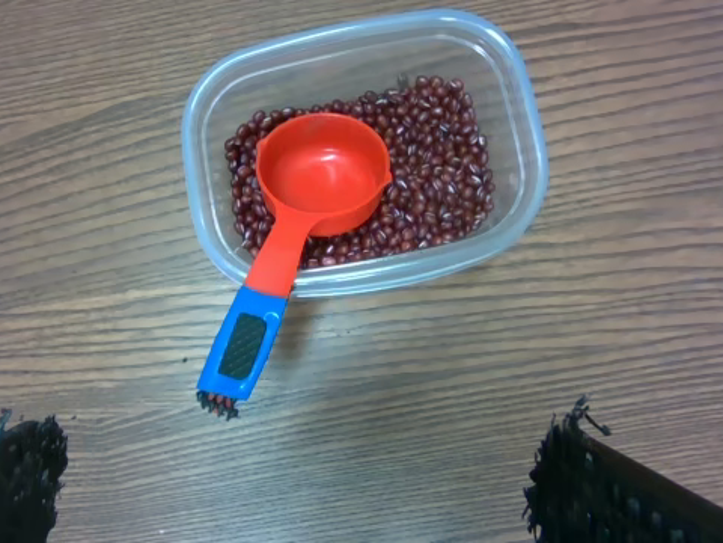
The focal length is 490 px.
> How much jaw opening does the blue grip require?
2.2 cm.
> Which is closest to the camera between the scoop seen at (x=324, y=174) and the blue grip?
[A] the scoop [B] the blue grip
[B]
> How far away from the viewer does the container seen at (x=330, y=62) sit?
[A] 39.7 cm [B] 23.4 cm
[B]
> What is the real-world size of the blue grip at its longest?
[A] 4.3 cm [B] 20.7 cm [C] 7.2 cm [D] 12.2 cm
[A]
